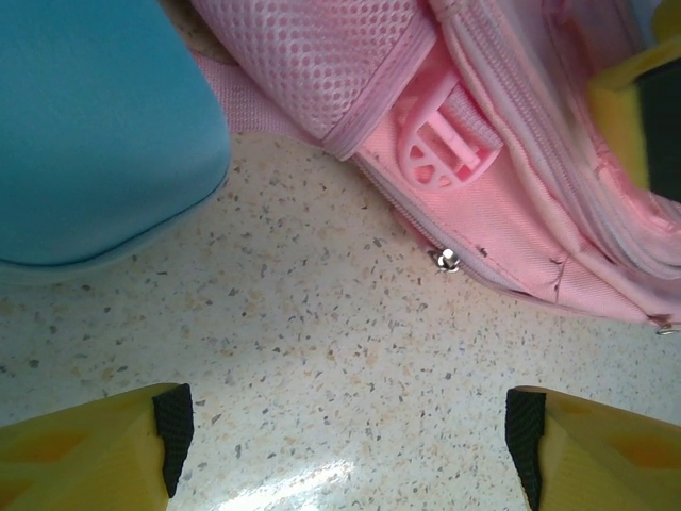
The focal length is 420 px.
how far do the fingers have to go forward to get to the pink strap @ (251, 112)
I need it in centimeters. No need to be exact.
9
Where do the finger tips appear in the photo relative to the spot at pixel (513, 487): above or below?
above
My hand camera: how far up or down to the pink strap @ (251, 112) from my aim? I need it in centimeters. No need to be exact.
up by 5
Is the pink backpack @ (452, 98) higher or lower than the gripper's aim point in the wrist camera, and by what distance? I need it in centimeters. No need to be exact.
up by 6
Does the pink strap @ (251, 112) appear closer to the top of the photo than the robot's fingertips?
yes
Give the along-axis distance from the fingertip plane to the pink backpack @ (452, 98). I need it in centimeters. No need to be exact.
7
